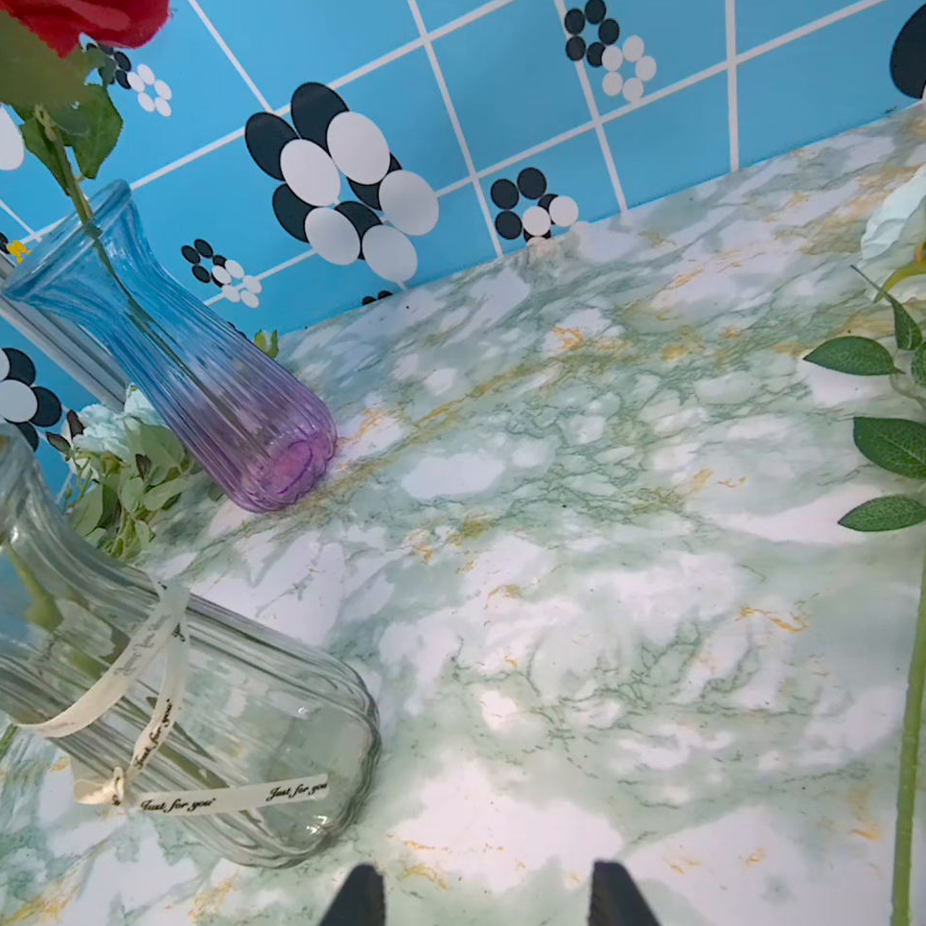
Could the gripper sweep through the whole left half of the photo and hit the purple vase?
yes
To stretch a string straight from the camera to one object, which needs the longer string, the purple vase or the red rose seen at column 91, row 12?
the purple vase
For a time-of-flight sensor at the lens, would the red rose seen at column 91, row 12 or the purple vase return its echo later? Answer the purple vase or the red rose seen at column 91, row 12.
the purple vase
